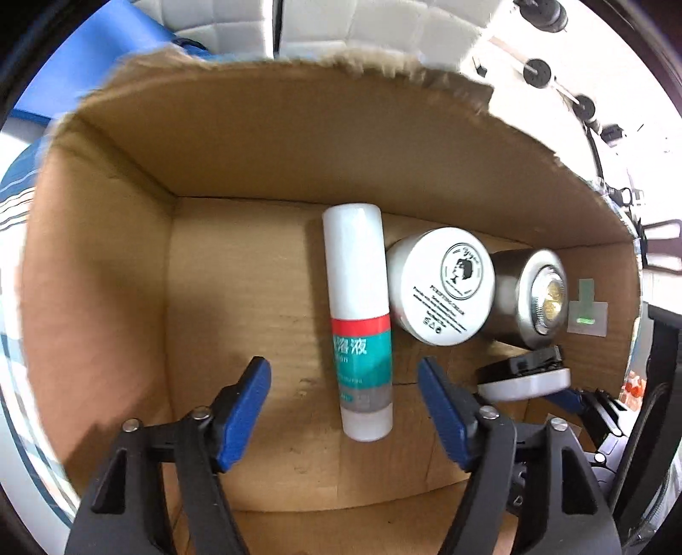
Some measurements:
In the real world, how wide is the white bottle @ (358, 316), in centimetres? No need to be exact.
3cm
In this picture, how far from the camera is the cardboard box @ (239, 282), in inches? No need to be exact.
6in
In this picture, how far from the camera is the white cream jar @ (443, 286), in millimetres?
132mm
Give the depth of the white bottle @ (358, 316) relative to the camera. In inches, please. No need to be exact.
5in
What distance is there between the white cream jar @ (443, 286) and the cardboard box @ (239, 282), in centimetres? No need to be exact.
12cm
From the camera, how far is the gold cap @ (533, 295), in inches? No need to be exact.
5in
